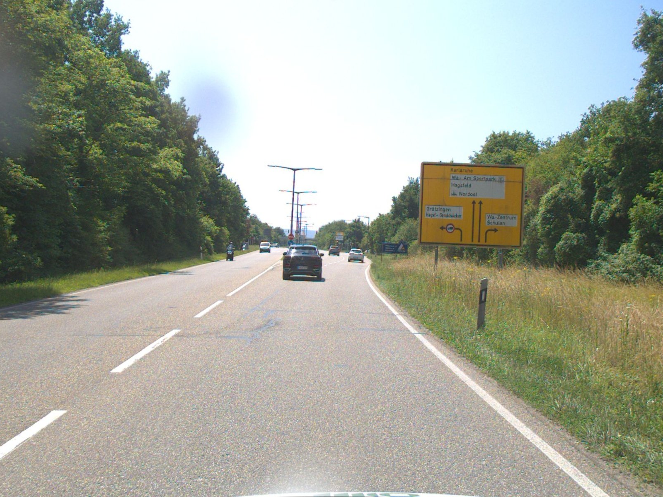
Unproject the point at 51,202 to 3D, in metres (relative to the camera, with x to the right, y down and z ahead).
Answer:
(-12.09, -1.88, 28.82)

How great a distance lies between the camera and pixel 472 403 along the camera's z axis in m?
6.67

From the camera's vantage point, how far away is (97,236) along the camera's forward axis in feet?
120

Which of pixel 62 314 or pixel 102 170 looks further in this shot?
pixel 102 170

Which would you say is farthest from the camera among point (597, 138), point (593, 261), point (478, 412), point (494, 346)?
point (597, 138)

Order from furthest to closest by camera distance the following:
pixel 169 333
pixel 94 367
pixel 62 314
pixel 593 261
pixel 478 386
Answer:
pixel 593 261 → pixel 62 314 → pixel 169 333 → pixel 94 367 → pixel 478 386

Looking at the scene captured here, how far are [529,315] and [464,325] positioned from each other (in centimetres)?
358

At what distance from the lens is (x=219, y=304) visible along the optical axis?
16.9 m

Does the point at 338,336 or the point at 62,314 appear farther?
the point at 62,314

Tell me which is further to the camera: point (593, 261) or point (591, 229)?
point (591, 229)

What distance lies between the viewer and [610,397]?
674cm

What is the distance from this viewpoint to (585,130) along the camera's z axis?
4886 cm

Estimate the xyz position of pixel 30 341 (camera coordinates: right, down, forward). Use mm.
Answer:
(-4565, 1350, 10132)

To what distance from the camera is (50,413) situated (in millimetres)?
5987

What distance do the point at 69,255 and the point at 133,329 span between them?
1981cm

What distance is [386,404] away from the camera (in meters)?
6.57

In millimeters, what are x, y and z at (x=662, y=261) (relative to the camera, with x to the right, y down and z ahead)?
(16987, 666, 34323)

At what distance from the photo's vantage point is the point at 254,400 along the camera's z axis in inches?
263

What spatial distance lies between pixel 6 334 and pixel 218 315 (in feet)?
14.5

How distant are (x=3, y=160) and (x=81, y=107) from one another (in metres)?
14.8

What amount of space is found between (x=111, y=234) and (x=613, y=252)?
2944 centimetres

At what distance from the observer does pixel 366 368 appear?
8.48 meters

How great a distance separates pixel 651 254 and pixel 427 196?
15.7 meters
